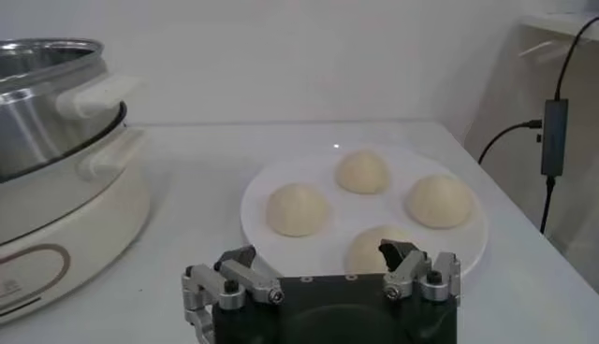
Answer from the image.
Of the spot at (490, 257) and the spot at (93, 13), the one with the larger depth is the spot at (93, 13).
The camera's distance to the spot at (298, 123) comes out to 27.3 inches.
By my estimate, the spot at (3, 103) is 9.5 inches from the camera.
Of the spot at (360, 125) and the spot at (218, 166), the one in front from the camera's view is the spot at (218, 166).
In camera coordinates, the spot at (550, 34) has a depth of 20.5 inches.
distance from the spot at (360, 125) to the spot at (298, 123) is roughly 5.5 inches
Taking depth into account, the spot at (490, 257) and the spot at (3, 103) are 19.4 inches apart.
